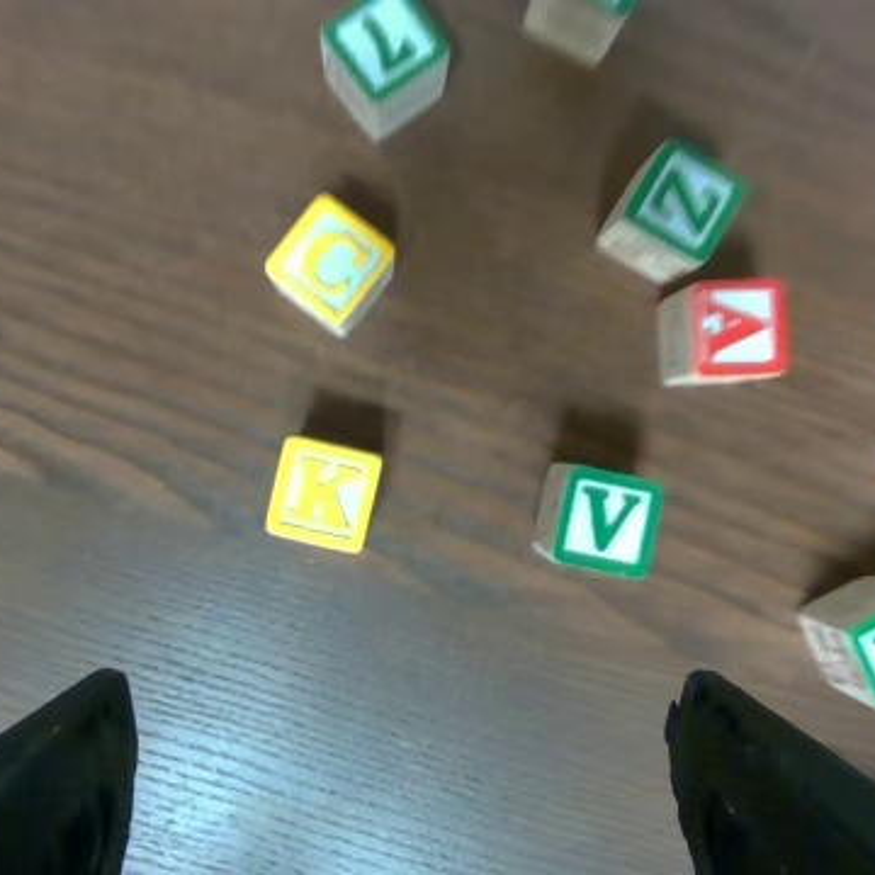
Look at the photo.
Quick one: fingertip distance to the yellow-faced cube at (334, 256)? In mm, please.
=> 171
